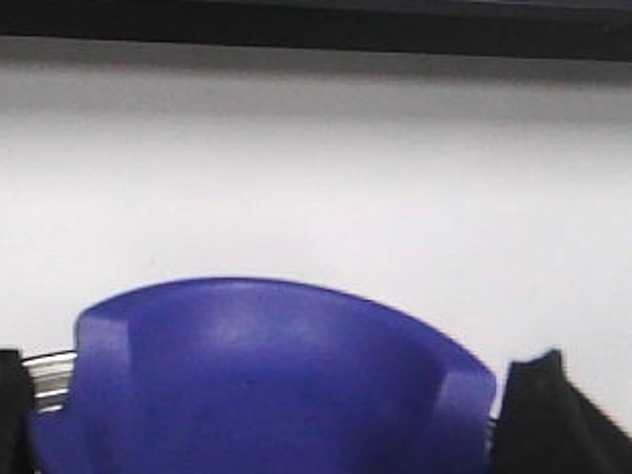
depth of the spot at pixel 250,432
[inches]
5.6 inches

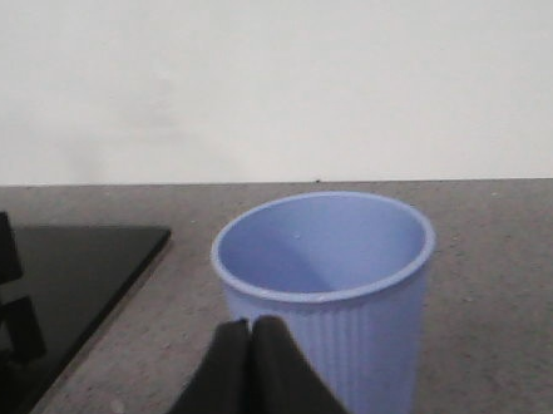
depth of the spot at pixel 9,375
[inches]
13.4 inches

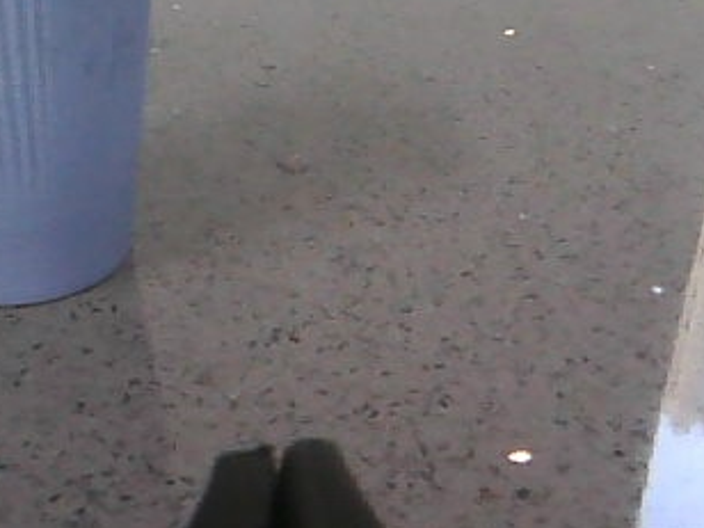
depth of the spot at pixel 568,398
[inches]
9.7 inches

